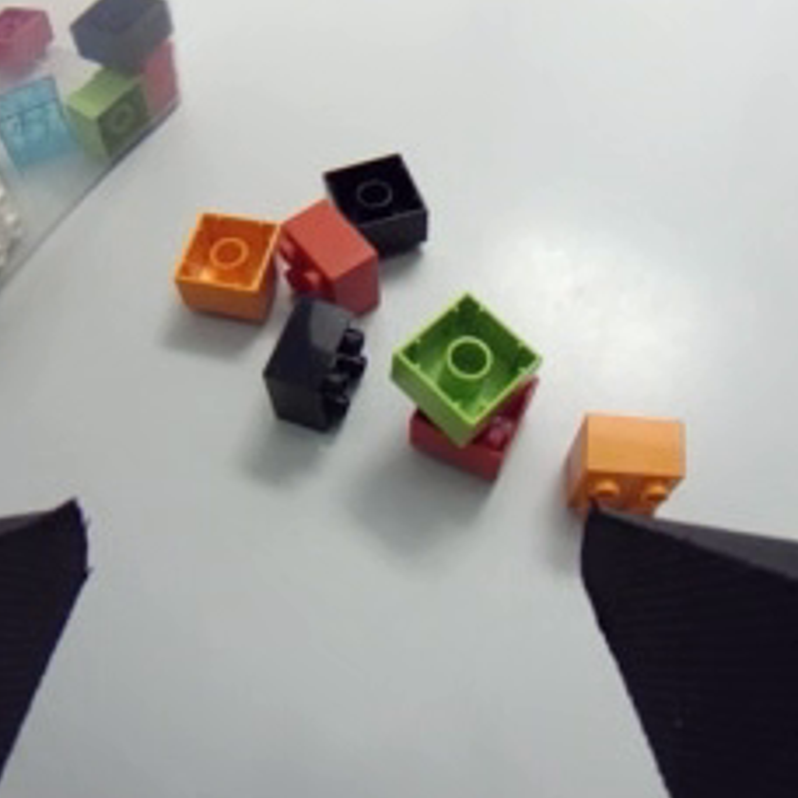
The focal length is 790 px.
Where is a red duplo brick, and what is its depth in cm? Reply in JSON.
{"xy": [330, 257], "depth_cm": 26.7}
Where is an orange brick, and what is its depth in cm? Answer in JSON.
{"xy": [624, 463], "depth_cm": 21.9}
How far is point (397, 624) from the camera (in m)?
0.231
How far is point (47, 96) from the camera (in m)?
0.279
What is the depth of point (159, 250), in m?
0.314
